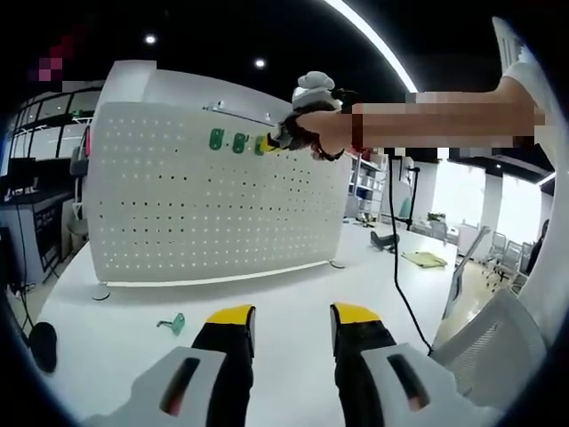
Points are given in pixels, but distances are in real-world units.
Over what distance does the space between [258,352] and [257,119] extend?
2.567m

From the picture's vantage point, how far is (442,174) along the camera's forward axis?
3.995 metres

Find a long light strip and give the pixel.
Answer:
(373, 40)

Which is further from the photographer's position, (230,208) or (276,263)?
(276,263)

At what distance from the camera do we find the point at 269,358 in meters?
0.217

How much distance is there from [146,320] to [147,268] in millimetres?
123

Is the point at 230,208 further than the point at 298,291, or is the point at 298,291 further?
the point at 298,291

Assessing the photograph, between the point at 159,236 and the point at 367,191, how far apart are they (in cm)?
460.2

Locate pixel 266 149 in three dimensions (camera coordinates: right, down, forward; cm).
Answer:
(-4.7, -14.4, 37.2)

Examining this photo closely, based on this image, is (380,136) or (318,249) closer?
(380,136)

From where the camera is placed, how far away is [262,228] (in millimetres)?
451

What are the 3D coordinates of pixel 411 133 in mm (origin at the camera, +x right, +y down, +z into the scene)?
(153, -106, 182)

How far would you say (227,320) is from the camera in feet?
0.274

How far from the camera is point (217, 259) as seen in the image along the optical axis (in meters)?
0.396

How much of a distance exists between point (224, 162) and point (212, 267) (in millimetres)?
232

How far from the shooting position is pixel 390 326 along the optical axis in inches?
11.98

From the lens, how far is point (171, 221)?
12.52 inches

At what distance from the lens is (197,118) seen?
29.9 centimetres
